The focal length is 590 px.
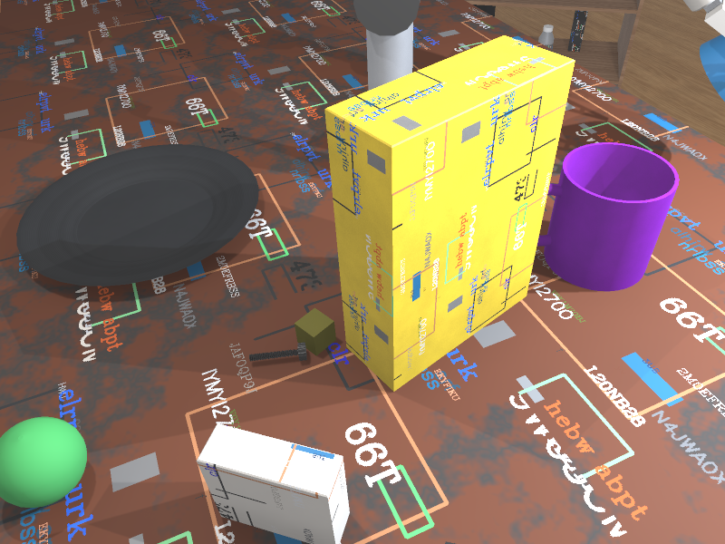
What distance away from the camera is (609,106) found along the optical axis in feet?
2.508

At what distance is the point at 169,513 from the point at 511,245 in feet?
1.002

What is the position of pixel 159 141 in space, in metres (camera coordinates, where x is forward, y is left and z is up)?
(0.745, 0.257, 0.164)

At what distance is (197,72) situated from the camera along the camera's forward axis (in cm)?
89.6

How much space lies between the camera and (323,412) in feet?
1.443

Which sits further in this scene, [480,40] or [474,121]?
[480,40]

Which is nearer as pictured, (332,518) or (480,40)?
(332,518)

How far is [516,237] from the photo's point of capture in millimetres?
448

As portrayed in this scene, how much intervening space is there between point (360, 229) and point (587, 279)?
24.6cm

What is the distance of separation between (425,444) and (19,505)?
0.265 meters

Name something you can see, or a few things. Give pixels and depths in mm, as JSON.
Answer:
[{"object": "ball", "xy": [40, 461], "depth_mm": 363}, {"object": "box", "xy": [442, 199], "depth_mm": 360}, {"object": "cube", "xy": [315, 331], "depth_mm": 469}, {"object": "plate", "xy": [137, 215], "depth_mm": 625}]

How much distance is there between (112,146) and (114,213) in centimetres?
15.6

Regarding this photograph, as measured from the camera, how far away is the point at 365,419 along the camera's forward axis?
0.434 m

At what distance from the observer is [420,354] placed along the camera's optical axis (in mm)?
445

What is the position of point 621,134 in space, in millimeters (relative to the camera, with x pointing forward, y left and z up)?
(712, -312, 166)

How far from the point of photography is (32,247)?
0.572 meters

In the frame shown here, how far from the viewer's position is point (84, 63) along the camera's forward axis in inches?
36.98
